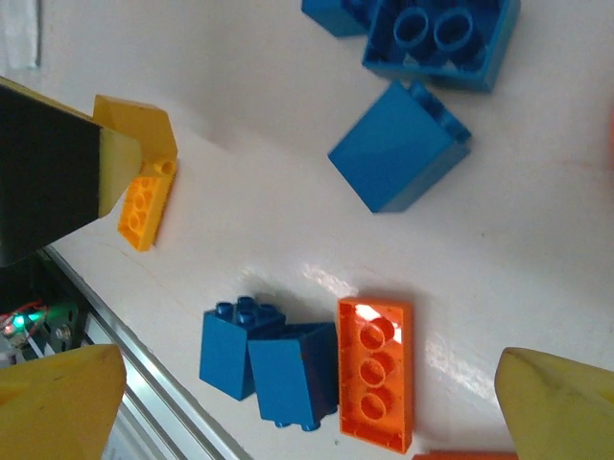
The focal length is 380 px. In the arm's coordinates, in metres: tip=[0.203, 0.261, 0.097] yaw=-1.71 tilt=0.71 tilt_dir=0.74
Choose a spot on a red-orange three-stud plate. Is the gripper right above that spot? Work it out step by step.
Red-orange three-stud plate: pixel (376, 374)
Spot straight below the gripper: (413, 303)
Error right in the image ~ -0.016 m
Error up in the image ~ -0.033 m
Image right, in the arm's axes = (cos(yaw), sin(yaw)) = (cos(-1.71), sin(-1.71)) = (-0.139, -0.990)
Image up, in the arm's axes = (-sin(yaw), cos(yaw)) = (0.990, -0.139)
Move = error right * image right + error up * image up = -0.016 * (-0.139, -0.990) + (-0.033) * (0.990, -0.139) = (-0.030, 0.020) m
New position = tip + move = (0.203, 0.261) + (-0.030, 0.020) = (0.173, 0.281) m
Distance to move = sqrt((-0.030)**2 + 0.020**2) = 0.036 m
Lined up (within 0.02 m)? 0.036 >= 0.02, so no
